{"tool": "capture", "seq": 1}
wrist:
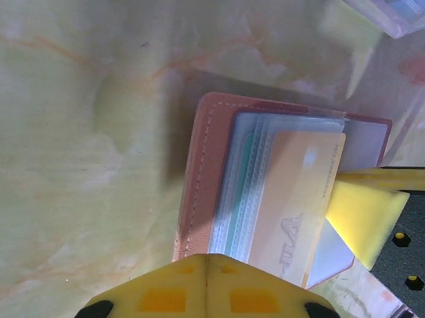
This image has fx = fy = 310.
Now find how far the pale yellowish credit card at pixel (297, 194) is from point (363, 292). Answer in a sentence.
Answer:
I'd say 8.6 in.
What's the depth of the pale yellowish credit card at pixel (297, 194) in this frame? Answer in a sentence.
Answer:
The camera is 4.9 in from the pale yellowish credit card at pixel (297, 194).
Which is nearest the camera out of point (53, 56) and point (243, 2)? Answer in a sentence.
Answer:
That would be point (53, 56).
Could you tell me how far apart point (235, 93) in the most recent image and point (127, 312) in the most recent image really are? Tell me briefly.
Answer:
Somewhere around 2.9 in.
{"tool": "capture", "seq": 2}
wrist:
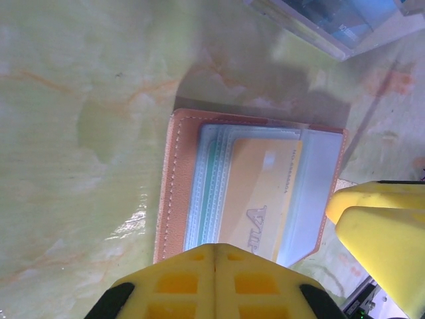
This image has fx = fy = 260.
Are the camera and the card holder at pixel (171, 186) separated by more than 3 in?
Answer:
yes
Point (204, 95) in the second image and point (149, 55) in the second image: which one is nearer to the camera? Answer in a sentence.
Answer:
The closer one is point (149, 55) in the second image.
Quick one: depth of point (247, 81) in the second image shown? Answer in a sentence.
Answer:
I'd estimate 4.9 in.
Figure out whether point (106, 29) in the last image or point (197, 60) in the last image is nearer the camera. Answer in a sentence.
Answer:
It's point (106, 29) in the last image.
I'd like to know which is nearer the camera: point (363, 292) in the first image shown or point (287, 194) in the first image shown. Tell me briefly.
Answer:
Going with point (287, 194) in the first image shown.
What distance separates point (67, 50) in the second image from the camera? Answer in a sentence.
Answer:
I'd estimate 2.9 in.
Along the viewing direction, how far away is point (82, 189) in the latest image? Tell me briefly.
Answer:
Roughly 3.4 in.
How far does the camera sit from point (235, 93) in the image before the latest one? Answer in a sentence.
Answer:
It's roughly 4.2 in from the lens.
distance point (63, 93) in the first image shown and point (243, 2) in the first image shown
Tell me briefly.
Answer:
Looks like 2.4 in.
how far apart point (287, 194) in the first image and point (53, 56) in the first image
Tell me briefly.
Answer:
About 3.6 in, straight-line.
